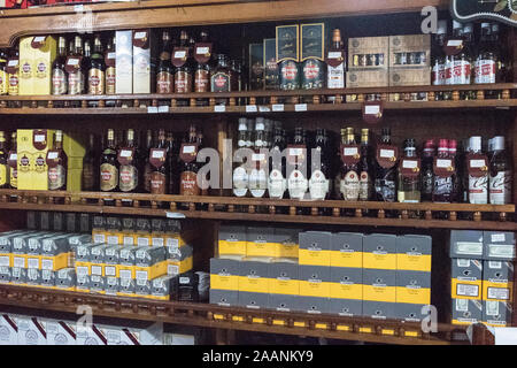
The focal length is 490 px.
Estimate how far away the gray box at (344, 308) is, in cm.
212.1
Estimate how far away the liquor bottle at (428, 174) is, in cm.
215.8
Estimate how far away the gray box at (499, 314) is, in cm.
195.9
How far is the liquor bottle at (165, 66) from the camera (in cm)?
238.5
